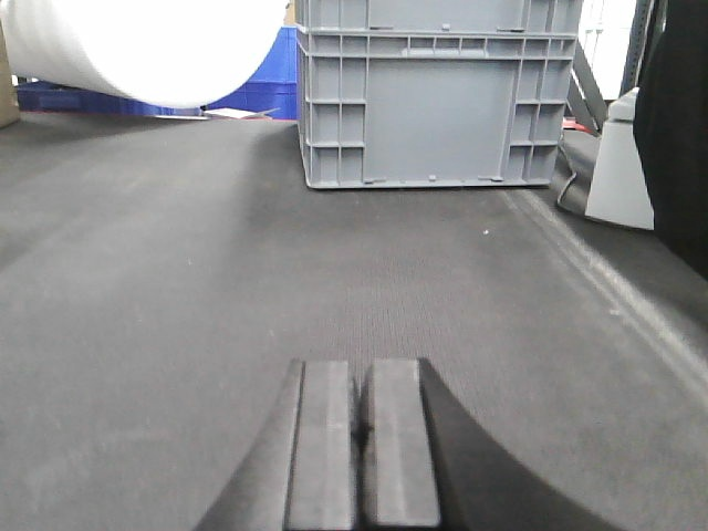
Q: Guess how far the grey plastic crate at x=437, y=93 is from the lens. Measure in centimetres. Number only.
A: 83.7
